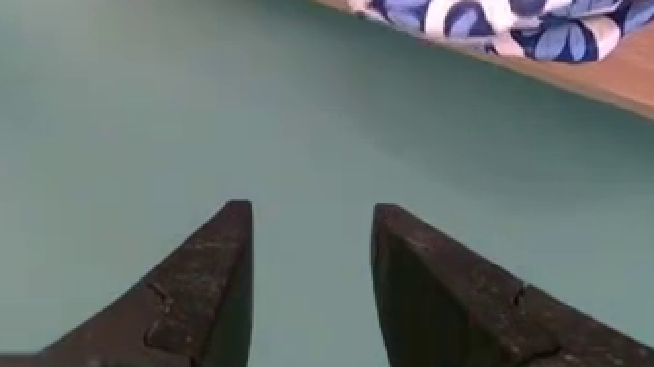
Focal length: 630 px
Input: The surface at (520, 131) is how far from the camera? In cm, please. Format: JSON
Output: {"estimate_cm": 30.0}
Input: The surface at (393, 293) is how far from the camera? In cm, please. Format: JSON
Output: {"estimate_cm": 9.3}
Input: The surface at (120, 248) is how far from the camera? In cm, please. Format: JSON
Output: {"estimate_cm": 36.1}
Input: The surface at (436, 92) is how far from the camera? In cm, please. Format: JSON
Output: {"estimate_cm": 32.2}
Input: The surface at (204, 176) is how far from the camera? In cm, please. Format: JSON
Output: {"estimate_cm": 35.7}
Input: The surface at (229, 328) is how far from the camera? In cm, please. Format: JSON
Output: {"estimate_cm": 7.7}
